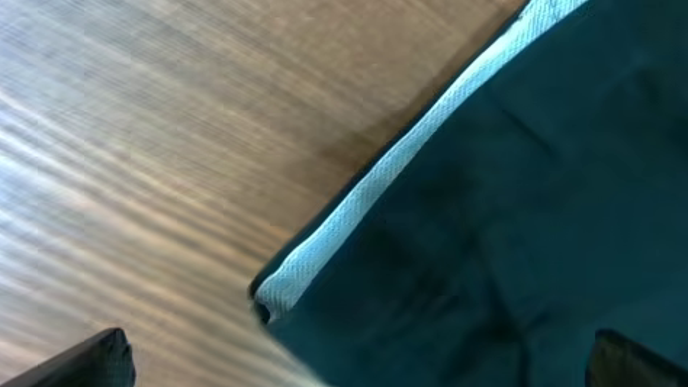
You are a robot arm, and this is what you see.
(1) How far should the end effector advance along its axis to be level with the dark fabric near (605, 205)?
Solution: Along where the gripper points, the separation between its tips and the dark fabric near (605, 205) is 12.0 centimetres.
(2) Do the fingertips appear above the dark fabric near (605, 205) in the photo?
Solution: No.
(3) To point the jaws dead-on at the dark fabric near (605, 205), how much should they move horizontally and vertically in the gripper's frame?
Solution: The sideways and vertical offset from the gripper's axis to the dark fabric near (605, 205) is 11.2 centimetres right and 3.1 centimetres down.
